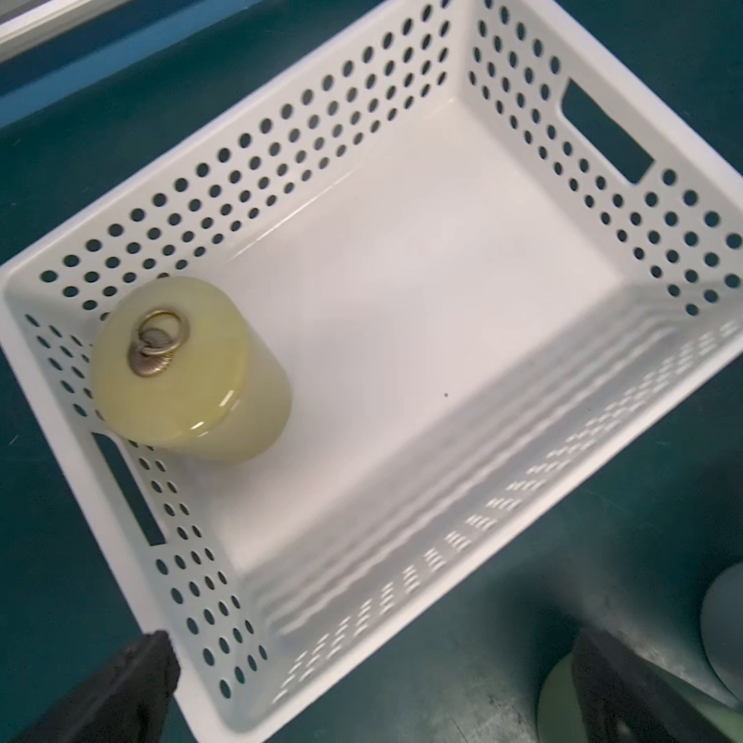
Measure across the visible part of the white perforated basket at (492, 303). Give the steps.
Physical span ~ 33.5 cm
Edge pixels: (94, 534), (644, 87)
Span in the image = sqrt((644 - 94)**2 + (534 - 87)**2) = 709 px
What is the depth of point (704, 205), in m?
0.212
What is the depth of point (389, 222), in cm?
29.4
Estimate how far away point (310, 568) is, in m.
0.254
